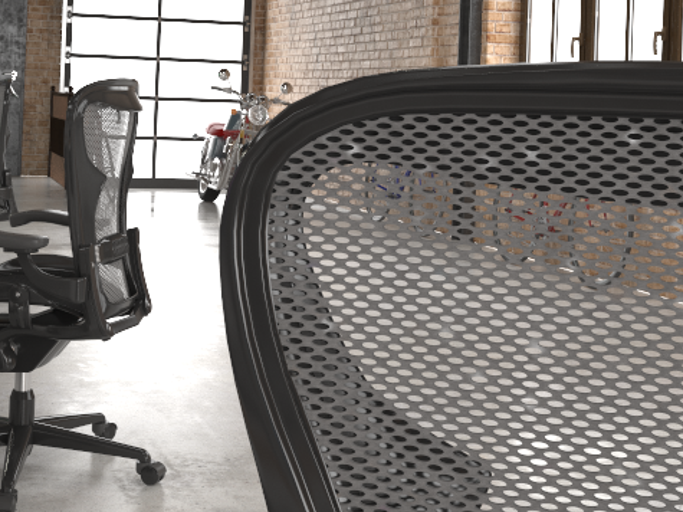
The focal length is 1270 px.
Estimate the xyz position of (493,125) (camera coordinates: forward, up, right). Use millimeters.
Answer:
(794, 81, 95)

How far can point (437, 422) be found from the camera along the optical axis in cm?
80

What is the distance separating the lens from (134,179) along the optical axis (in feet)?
49.5

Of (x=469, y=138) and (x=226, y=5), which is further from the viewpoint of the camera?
(x=226, y=5)

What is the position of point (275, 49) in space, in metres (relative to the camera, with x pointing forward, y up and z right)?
(14.81, 2.42, -0.78)

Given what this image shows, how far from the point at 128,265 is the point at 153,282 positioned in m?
3.45

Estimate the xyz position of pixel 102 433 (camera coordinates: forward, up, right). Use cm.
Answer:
(388, -52, -71)

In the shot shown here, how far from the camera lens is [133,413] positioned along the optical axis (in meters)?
4.23

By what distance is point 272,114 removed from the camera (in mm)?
14933

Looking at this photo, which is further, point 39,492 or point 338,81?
point 338,81

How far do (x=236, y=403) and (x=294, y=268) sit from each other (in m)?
3.66

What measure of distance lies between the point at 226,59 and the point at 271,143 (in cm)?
1471

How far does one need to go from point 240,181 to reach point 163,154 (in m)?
14.6

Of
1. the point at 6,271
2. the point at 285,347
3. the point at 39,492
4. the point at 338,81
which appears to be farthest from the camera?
the point at 338,81

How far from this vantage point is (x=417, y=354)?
807mm

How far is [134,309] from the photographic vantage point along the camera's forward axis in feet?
11.7

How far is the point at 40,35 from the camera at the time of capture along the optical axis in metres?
14.5

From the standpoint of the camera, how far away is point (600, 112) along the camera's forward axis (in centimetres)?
78

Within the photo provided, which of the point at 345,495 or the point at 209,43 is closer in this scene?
the point at 345,495

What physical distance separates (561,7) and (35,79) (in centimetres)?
769

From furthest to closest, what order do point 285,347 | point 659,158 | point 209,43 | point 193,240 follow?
1. point 209,43
2. point 193,240
3. point 285,347
4. point 659,158

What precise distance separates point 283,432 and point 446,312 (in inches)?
4.9

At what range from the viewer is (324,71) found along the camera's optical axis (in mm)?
13041
